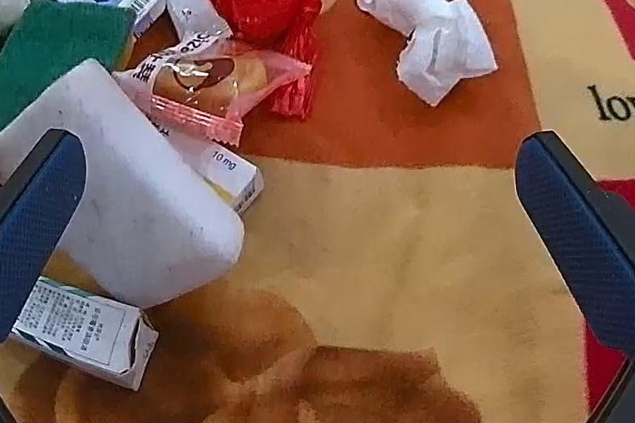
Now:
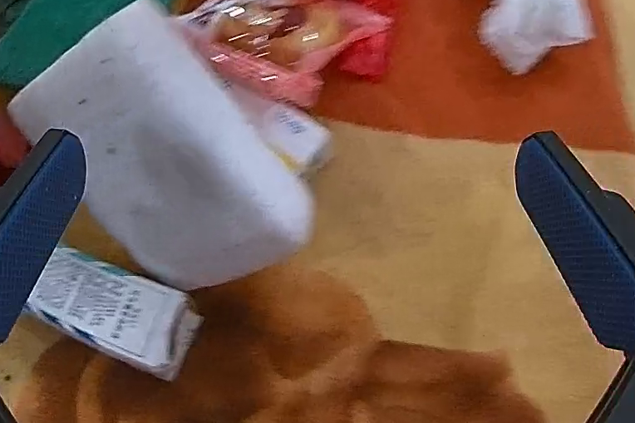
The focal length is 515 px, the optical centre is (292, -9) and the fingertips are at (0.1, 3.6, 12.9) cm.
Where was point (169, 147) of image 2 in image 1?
[118, 185]
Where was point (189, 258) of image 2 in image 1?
[141, 279]
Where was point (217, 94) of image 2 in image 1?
[159, 137]
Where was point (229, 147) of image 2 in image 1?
[170, 183]
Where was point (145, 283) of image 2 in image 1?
[105, 302]
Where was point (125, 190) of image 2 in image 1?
[84, 223]
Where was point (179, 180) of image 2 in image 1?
[129, 212]
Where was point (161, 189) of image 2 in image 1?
[114, 220]
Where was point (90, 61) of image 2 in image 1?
[49, 113]
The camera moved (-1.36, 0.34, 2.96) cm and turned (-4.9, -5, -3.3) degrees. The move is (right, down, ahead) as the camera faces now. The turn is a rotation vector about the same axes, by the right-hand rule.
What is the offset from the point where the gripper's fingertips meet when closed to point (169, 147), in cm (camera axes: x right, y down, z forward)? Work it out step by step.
Same point in image 1: (118, 185)
Lens distortion: too large to triangulate
Depth ≈ 13.0 cm
Right of the camera ≈ -3.3 cm
Down from the camera ≈ 4.2 cm
From the fingertips = (right, down, depth) − fingertips = (-3.3, 4.2, 13.0) − (0.1, 3.6, 12.9) = (-3.4, 0.6, 0.1) cm
Would the fingertips close on that exact spot? maybe
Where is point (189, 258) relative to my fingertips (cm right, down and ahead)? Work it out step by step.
Same point in image 1: (141, 279)
Lens distortion: too large to triangulate
Depth ≈ 14.0 cm
Right of the camera ≈ -3.1 cm
Down from the camera ≈ 8.2 cm
From the fingertips = (right, down, depth) − fingertips = (-3.1, 8.2, 14.0) − (0.1, 3.6, 12.9) = (-3.2, 4.6, 1.1) cm
Would the fingertips close on that exact spot? no
